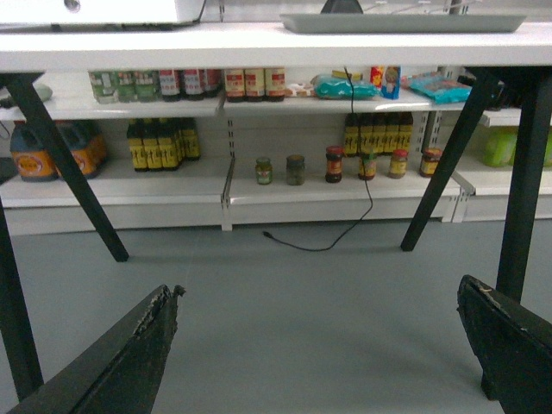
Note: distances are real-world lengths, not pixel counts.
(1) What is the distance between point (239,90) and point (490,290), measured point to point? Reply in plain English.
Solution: The distance is about 122 centimetres.
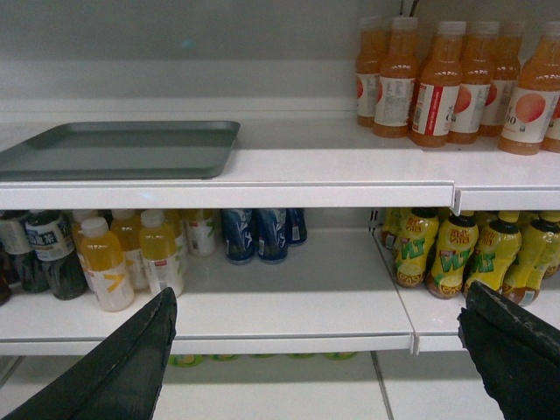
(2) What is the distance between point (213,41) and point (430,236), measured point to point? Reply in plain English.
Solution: The distance is about 57 centimetres.
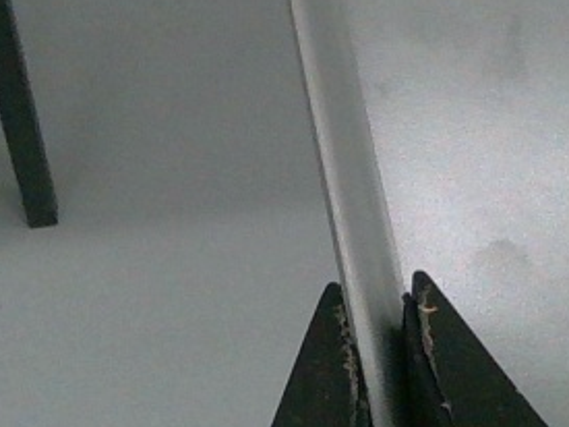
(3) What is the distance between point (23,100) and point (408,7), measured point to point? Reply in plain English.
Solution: The distance is about 85 centimetres.
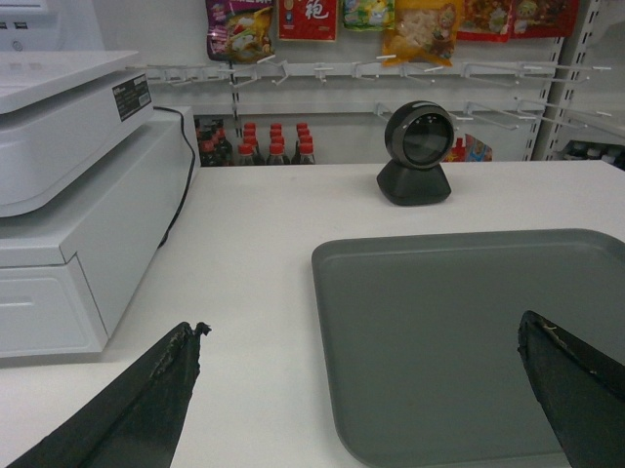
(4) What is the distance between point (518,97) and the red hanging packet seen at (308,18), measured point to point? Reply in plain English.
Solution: The distance is about 64 centimetres.
